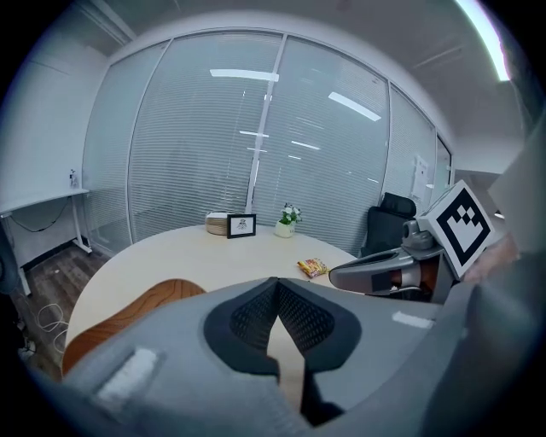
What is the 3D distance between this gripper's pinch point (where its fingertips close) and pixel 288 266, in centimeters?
35.6

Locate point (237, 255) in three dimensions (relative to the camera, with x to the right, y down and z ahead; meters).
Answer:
(-0.136, 0.145, 0.453)

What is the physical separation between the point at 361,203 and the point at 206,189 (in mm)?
1174

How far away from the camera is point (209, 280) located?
305 millimetres

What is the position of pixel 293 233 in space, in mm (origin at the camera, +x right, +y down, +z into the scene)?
(121, 106, 794)

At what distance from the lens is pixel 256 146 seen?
77.2 centimetres

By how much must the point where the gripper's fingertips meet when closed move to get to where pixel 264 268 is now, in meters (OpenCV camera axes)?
(-0.040, 0.119, 0.297)

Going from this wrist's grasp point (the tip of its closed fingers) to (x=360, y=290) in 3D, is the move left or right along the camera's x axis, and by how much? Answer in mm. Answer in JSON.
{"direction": "right", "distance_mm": 88}

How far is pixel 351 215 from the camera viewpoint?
3.111ft

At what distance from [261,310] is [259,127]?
93.2 cm

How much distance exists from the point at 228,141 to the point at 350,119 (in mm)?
920

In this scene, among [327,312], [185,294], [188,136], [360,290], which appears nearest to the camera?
[327,312]

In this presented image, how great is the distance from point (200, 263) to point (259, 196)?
1.911ft

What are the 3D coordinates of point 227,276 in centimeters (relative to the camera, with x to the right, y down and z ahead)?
(-13.5, 17.1, 33.7)

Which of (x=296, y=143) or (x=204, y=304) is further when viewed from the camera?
(x=296, y=143)

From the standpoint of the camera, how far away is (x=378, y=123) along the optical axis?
78.3 centimetres

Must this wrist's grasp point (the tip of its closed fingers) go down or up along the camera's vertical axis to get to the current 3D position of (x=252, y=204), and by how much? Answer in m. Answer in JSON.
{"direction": "up", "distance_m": 0.135}

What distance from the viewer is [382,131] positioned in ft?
2.633

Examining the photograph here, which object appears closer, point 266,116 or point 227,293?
point 227,293

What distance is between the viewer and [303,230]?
0.933 metres

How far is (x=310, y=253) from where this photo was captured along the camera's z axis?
56.9 centimetres

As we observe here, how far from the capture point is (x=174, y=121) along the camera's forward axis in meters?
0.664

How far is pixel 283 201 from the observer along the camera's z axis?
0.875m

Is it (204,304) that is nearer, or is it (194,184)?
(204,304)

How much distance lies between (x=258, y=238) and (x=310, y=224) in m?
0.457

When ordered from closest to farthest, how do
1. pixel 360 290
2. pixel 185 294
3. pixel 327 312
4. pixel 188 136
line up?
1. pixel 327 312
2. pixel 360 290
3. pixel 185 294
4. pixel 188 136

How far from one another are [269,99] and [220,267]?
1.013 metres
